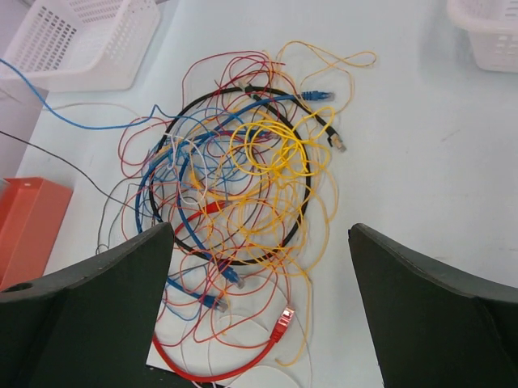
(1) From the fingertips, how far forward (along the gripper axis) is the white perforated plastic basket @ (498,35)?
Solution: 0.208 m.
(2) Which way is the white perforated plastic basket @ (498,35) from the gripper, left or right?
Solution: Right.
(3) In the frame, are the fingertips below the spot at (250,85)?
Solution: Yes.
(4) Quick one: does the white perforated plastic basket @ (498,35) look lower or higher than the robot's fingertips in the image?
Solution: Higher.
